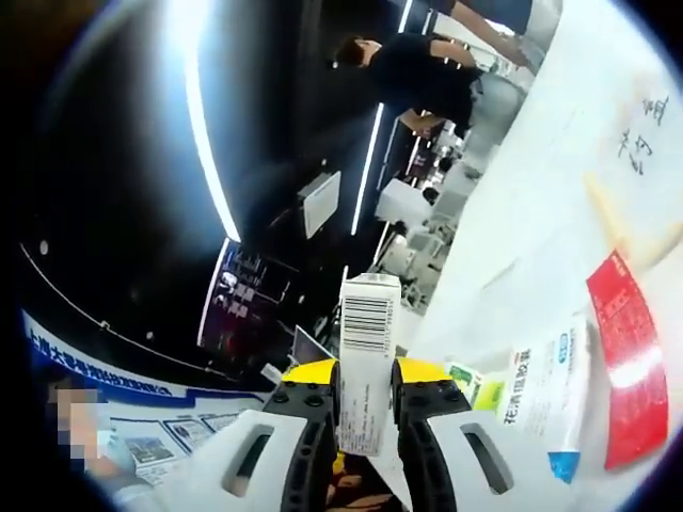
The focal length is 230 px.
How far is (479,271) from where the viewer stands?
47.2 centimetres

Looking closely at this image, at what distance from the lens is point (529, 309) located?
8.55 inches

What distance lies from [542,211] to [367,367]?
37.5cm

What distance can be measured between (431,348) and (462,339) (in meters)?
0.16

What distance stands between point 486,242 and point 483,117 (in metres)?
0.71

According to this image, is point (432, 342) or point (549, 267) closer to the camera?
point (549, 267)

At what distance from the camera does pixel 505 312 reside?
0.906 ft

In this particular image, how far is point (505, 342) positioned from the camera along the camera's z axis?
0.23 meters

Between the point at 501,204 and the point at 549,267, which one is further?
the point at 501,204

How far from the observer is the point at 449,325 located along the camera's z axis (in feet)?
1.60

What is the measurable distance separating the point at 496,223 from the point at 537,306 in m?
0.36

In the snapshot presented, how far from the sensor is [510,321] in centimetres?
25.0

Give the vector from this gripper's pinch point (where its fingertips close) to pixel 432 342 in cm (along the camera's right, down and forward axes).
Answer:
(17.9, 16.0, 40.4)

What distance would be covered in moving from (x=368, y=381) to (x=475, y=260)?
0.55m

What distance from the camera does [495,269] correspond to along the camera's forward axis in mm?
387

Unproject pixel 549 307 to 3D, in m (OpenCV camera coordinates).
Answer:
(0.212, 0.054, 0.180)

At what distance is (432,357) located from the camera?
0.47 m

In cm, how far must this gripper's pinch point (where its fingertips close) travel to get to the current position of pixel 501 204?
59.1

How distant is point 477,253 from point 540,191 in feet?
0.92

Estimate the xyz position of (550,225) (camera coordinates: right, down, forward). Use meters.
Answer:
(0.282, -0.050, 0.241)

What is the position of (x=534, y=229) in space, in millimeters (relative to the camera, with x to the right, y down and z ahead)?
(291, -49, 289)

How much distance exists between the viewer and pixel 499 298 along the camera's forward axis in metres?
0.31

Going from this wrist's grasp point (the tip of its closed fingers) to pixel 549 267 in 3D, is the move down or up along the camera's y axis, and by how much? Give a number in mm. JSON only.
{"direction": "up", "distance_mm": 45}
